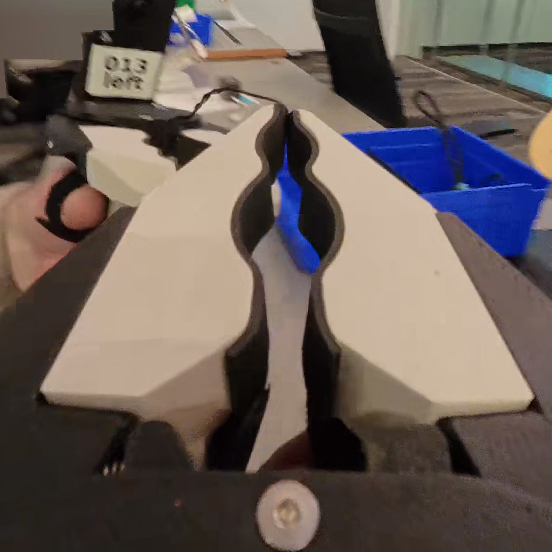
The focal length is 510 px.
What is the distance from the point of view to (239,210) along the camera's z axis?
0.313 ft

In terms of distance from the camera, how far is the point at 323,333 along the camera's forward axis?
76 mm

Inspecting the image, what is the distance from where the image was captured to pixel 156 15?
0.845ft

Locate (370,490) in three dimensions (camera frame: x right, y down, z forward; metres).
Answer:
(0.010, 0.020, 0.058)

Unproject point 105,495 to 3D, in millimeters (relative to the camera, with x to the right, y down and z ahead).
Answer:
(-17, 20, 57)

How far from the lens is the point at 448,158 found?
705mm

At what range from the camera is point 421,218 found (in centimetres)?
9.3

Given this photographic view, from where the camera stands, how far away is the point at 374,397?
73 mm

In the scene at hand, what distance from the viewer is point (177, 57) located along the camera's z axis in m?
1.532

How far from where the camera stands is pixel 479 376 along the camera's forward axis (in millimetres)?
71

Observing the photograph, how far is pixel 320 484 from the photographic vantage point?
58 millimetres

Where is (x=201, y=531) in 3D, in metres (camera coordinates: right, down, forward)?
(-0.007, 0.023, 0.055)
